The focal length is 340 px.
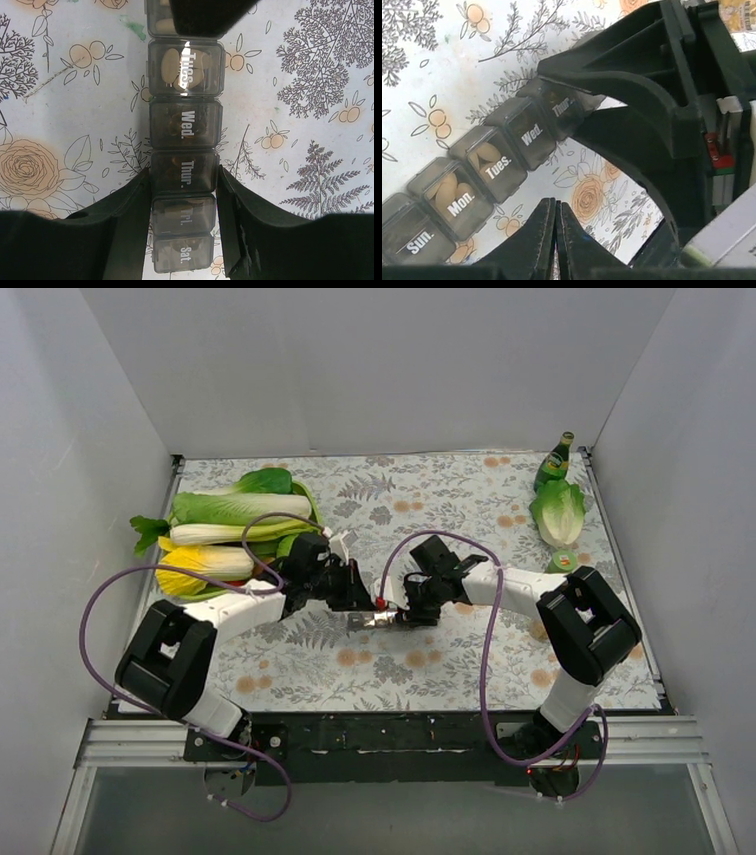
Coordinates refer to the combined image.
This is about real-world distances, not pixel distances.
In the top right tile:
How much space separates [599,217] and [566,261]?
8.81 inches

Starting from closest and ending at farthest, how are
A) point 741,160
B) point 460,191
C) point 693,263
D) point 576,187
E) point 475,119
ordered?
point 693,263, point 741,160, point 460,191, point 475,119, point 576,187

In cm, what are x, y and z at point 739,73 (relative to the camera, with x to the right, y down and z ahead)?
(6.6, -2.6, 13.6)

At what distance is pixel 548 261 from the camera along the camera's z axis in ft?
0.267

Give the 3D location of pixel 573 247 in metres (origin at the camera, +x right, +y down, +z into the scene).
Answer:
(0.001, 0.029, 0.089)

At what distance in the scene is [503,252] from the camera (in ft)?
0.278

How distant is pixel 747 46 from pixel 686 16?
39.0 centimetres

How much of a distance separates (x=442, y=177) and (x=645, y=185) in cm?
10.9

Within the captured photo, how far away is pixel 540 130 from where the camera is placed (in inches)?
8.04

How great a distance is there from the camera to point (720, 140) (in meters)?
0.132

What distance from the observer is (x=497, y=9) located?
200mm

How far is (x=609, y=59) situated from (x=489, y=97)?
0.073 meters

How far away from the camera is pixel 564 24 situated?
0.783ft

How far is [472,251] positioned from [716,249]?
15.9 centimetres

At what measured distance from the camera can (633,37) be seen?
17.8 cm

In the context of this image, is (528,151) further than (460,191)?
Yes

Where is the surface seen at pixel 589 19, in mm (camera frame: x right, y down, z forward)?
(15, -87, 255)

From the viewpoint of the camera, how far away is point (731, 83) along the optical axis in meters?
0.132

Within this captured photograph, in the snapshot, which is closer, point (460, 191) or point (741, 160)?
point (741, 160)

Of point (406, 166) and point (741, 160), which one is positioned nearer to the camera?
point (741, 160)

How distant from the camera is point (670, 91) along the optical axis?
0.148 m

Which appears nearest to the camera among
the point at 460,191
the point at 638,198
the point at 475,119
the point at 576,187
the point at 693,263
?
the point at 693,263

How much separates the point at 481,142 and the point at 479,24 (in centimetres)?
6.8
